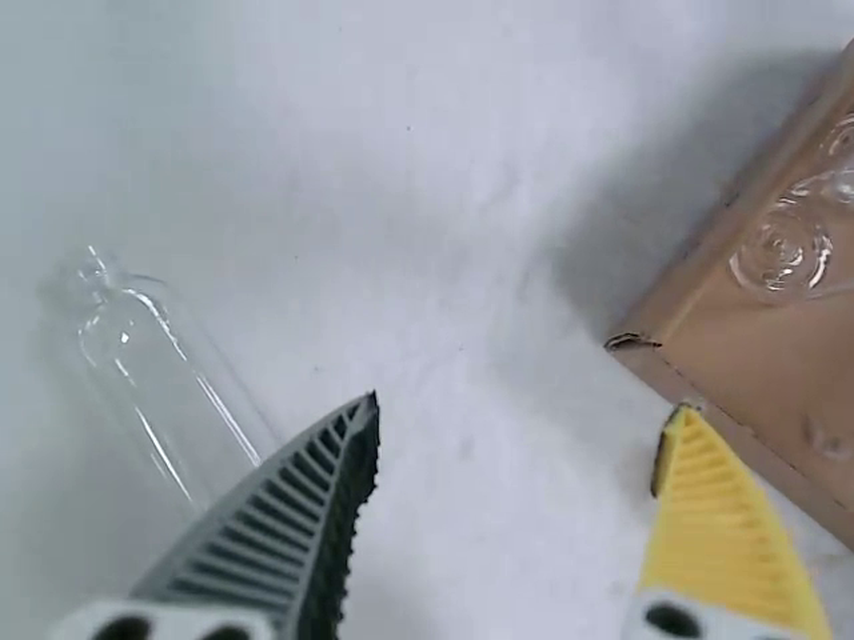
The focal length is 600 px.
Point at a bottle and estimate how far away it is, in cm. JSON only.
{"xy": [167, 387], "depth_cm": 21.3}
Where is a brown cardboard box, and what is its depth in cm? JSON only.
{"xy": [698, 339], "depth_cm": 20.8}
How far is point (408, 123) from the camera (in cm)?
21.1
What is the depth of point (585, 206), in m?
0.212
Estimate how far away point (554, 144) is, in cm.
21.2
